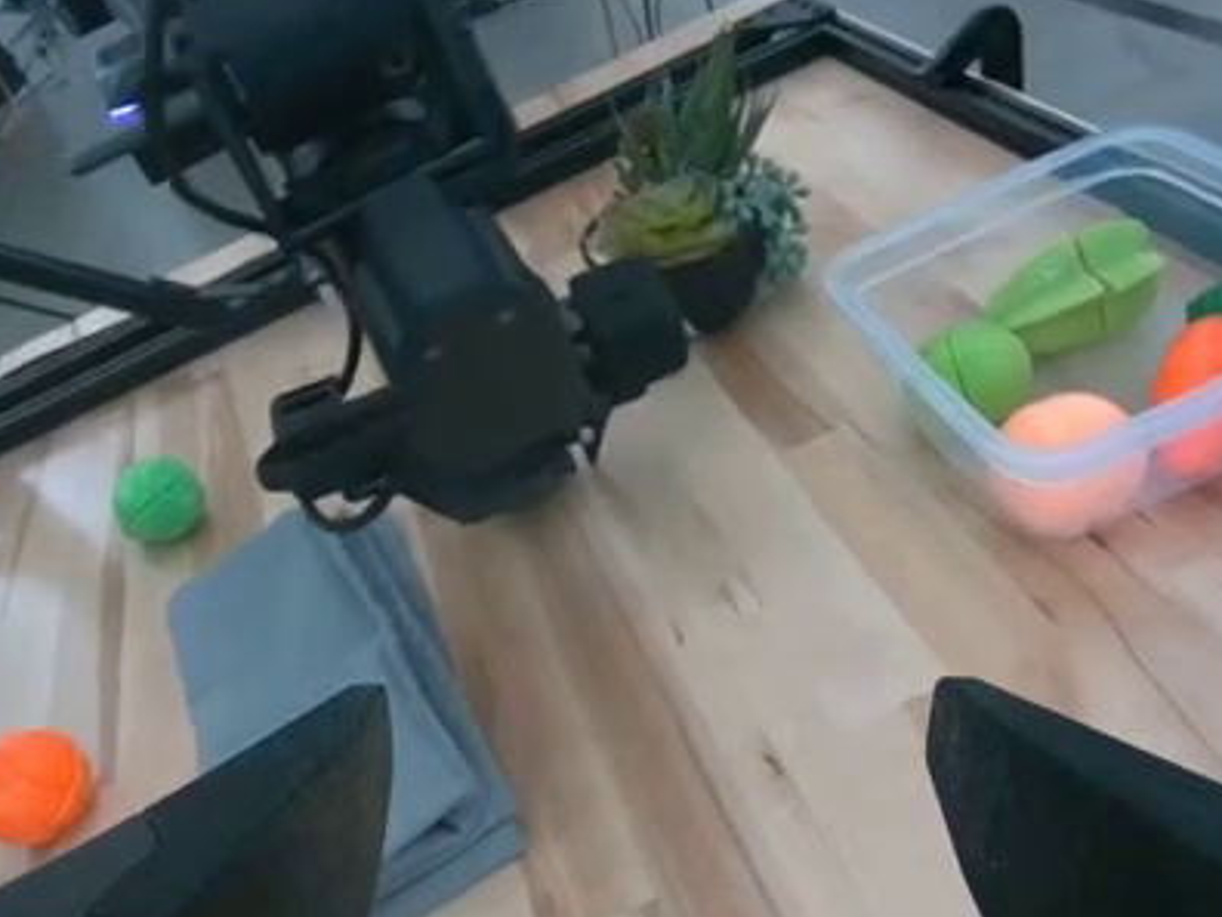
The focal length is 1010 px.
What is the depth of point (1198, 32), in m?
2.212
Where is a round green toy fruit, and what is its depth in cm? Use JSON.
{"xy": [979, 356], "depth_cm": 42.8}
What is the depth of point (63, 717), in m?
0.523
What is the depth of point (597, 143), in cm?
75.2
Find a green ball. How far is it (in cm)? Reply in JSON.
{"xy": [165, 495], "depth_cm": 57.8}
